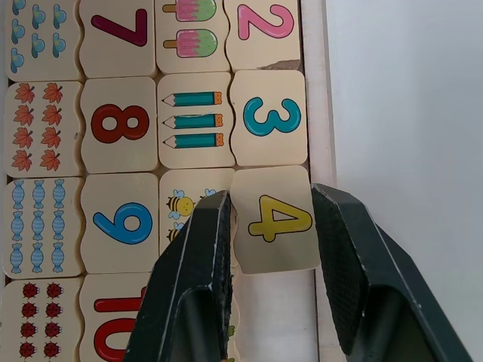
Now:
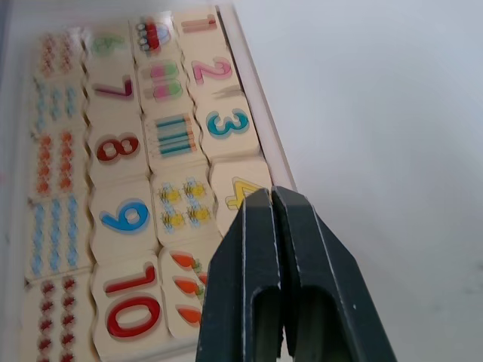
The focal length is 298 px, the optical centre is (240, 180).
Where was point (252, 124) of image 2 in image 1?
[304, 119]
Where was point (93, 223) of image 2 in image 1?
[84, 221]
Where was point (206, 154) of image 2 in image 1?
[234, 155]
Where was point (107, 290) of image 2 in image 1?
[97, 305]
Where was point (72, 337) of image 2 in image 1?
[57, 349]
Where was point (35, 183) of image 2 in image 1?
[12, 153]
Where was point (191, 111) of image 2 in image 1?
[224, 85]
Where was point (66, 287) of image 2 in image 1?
[51, 293]
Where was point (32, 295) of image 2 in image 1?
[13, 296]
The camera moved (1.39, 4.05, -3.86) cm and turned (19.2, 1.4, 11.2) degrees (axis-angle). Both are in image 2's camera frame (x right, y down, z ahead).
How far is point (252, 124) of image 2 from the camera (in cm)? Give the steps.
Match in image 1: (304, 119)
Lens distortion: small
Without the rotation = (304, 119) rotated by (-19.2, -1.4, -11.2) degrees = (292, 209)
Parallax in y = 209 - 124 = 85 px
Pixels from centre = 209 - 180 = 29 px
Depth = (focal length * move down - pixels from centre * move ahead) / parallax = (298 * 4.05 - 29 * (-3.86)) / 85 = (1206.9 - (-111.94)) / 85 = 1318.84 / 85 = 15.5 cm
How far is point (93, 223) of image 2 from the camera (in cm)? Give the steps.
Match in image 1: (84, 221)
Lens distortion: small
Without the rotation = (84, 221) rotated by (-19.2, -1.4, -11.2) degrees = (76, 370)
Parallax in y = 370 - 223 = 147 px
Pixels from centre = 370 - 180 = 190 px
Depth = (focal length * move down - pixels from centre * move ahead) / parallax = (298 * 4.05 - 190 * (-3.86)) / 147 = (1206.9 - (-733.4)) / 147 = 1940.3 / 147 = 13.2 cm
